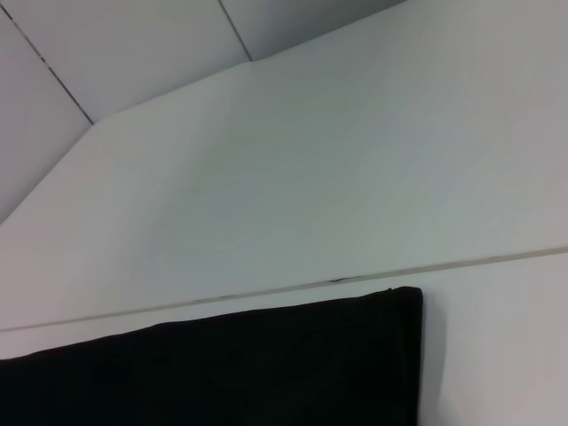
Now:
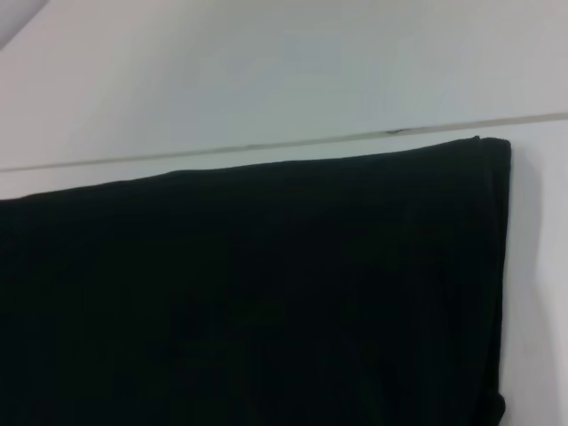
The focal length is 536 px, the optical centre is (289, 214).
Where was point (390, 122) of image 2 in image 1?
[334, 271]
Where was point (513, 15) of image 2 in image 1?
[426, 177]
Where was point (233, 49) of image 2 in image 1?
[210, 209]
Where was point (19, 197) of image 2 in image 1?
[22, 355]
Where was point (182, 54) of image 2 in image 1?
[167, 214]
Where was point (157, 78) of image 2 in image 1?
[146, 237]
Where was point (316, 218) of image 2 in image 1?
[272, 363]
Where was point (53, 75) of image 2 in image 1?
[56, 237]
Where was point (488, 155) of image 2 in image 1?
[402, 302]
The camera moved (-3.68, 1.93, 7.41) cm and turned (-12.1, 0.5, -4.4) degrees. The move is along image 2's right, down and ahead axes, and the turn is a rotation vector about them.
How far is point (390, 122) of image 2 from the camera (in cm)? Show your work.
In image 1: (334, 271)
Lens distortion: small
With the camera's turn undone = (334, 271) rotated by (12.1, -0.5, 4.4) degrees = (329, 161)
Disparity in x = 329 - 390 = -61 px
Pixels from centre = 329 - 289 = 40 px
Depth = (focal length × move right - pixels from centre × move ahead) / disparity = (536 × (-3.68) - 40 × 7.41) / (-61) = (-1972.48 - 296.4) / (-61) = -2268.88 / (-61) = 37.2 cm
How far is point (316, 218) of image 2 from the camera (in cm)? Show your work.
In image 1: (272, 363)
Lens distortion: small
With the camera's turn undone = (272, 363) rotated by (12.1, -0.5, 4.4) degrees = (261, 244)
Disparity in x = 261 - 316 = -55 px
Pixels from centre = 261 - 289 = -28 px
Depth = (focal length × move right - pixels from centre × move ahead) / disparity = (536 × (-3.68) - (-28) × 7.41) / (-55) = (-1972.48 - (-207.48)) / (-55) = -1765 / (-55) = 32.1 cm
